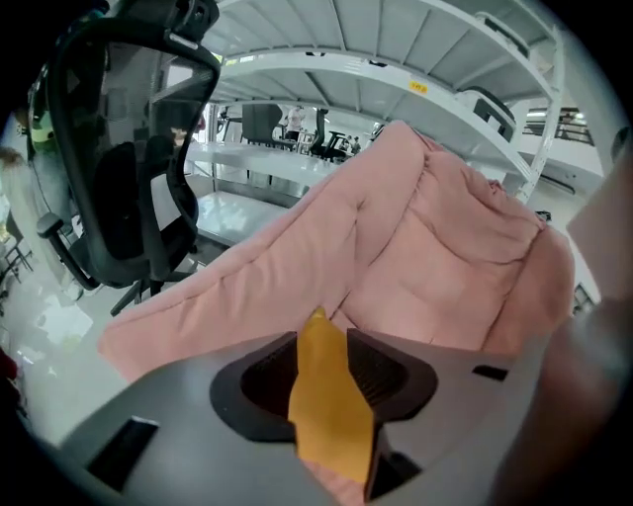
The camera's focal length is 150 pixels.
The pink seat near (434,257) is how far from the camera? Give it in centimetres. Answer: Around 29.9 centimeters.
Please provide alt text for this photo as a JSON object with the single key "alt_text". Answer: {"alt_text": "A fisheye view over a gripper facing a pink cushioned item, with a black mesh chair and white metal shelving in a bright indoor space."}
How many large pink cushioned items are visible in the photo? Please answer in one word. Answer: One
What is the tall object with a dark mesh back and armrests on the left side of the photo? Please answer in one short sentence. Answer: It is an office chair.
